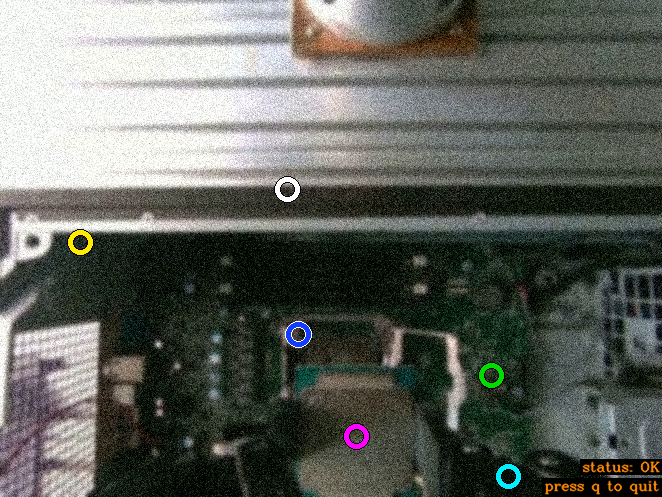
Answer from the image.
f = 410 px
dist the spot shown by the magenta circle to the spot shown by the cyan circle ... 0.057 metres
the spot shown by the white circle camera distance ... 0.169 metres
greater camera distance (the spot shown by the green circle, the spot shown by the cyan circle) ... The spot shown by the green circle
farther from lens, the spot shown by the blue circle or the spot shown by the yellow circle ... The spot shown by the blue circle
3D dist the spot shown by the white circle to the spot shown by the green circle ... 0.230 metres
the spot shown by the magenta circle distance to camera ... 0.149 metres
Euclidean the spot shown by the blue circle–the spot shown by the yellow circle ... 0.158 metres
